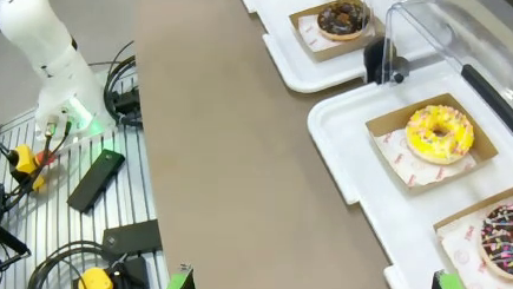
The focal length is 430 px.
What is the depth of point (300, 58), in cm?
73.3
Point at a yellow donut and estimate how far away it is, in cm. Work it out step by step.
Location: (439, 131)
Edge pixels: (410, 120), (470, 149)
Size in pixels = √((470 − 410)² + (149 − 120)²) = 67 px
Real size ≈ 9.3 cm
Distance from the camera = focal length × real size / size in pixels = 430 × 9.3 / 67 = 59.7 cm
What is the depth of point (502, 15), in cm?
216.8
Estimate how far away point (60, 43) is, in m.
0.796
